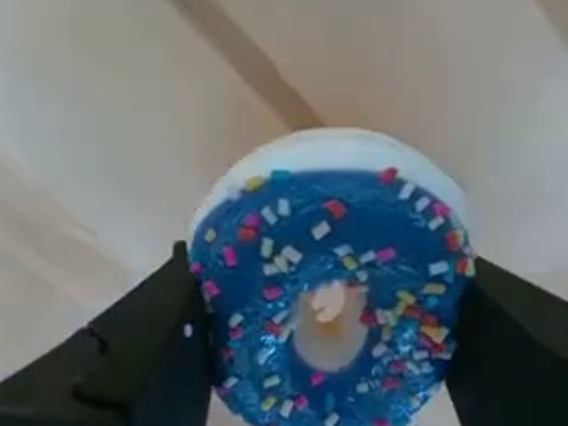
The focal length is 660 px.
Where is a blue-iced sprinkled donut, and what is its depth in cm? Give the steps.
Pixel: (314, 229)
Edge pixels: (212, 310), (458, 306)
Size in the image = sqrt((458 - 212)^2 + (310 - 306)^2) = 246 px
Real size: about 3.4 cm
Depth = focal length * real size / size in the image = 660 * 3.4 / 246 = 9.1 cm
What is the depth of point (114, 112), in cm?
10.7
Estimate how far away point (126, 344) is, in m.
0.071
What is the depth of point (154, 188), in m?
0.115
